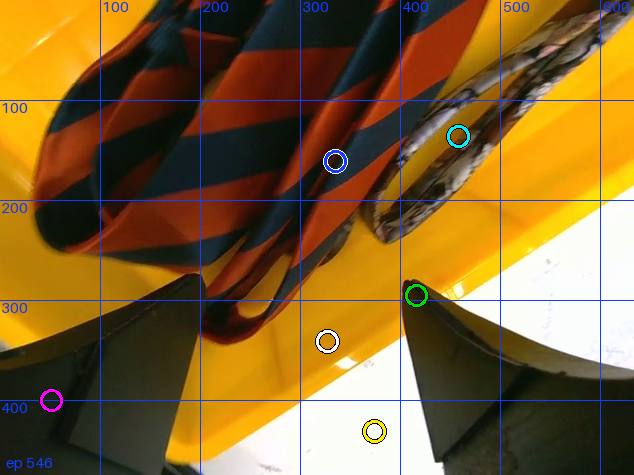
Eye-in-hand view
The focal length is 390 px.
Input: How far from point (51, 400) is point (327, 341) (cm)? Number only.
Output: 12.7
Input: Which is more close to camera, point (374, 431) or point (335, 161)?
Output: point (335, 161)
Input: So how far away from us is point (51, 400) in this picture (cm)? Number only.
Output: 6.4
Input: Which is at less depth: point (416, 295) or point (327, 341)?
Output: point (416, 295)
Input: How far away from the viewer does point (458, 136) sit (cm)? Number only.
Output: 19.0
